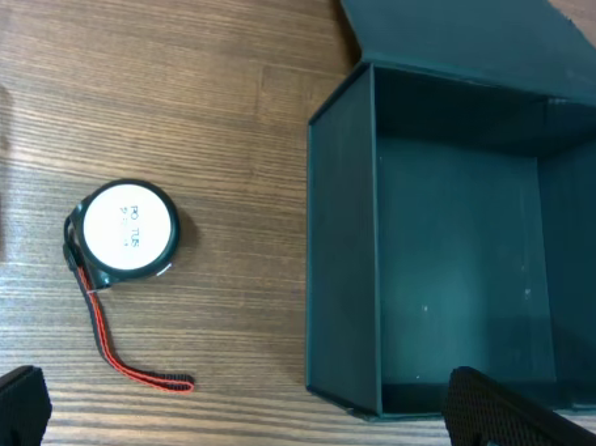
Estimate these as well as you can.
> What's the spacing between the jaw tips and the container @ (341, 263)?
Approximately 0.150 m.
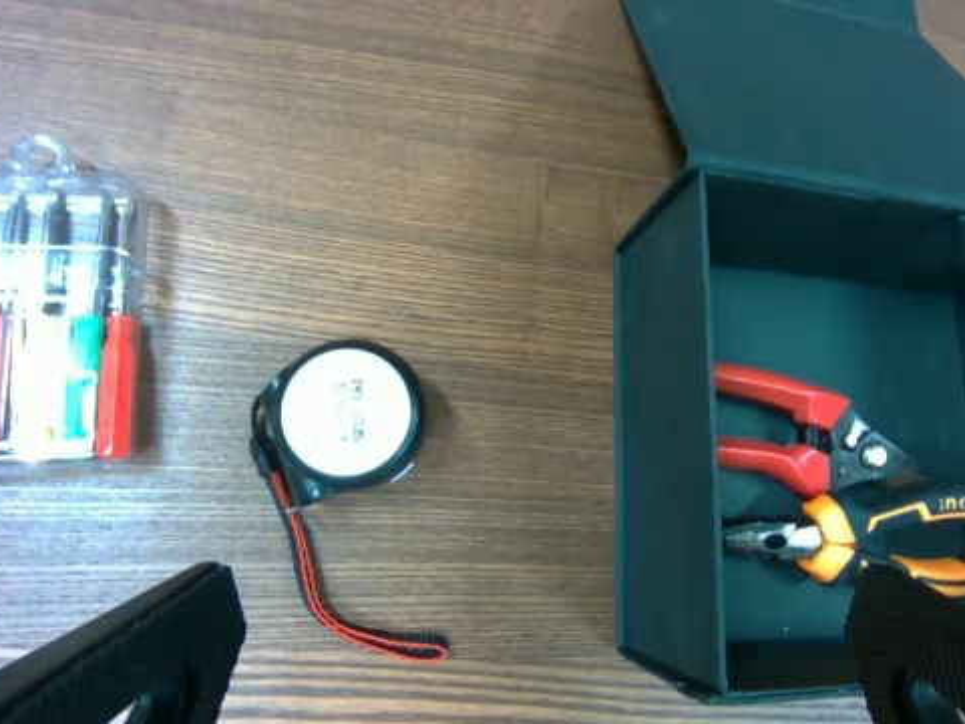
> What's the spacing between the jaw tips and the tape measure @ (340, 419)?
Approximately 0.151 m.
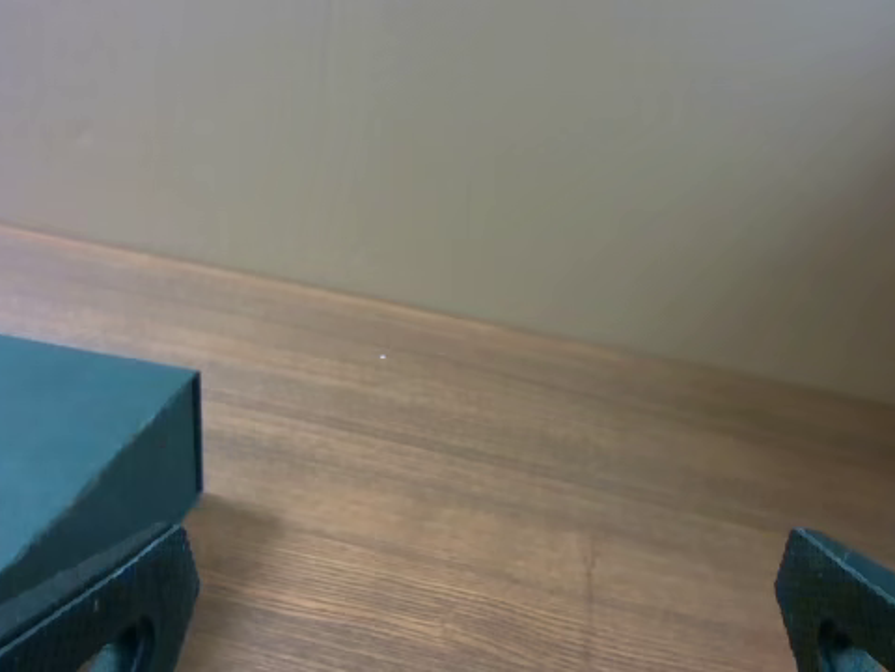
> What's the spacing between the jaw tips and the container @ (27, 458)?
Approximately 0.232 m.
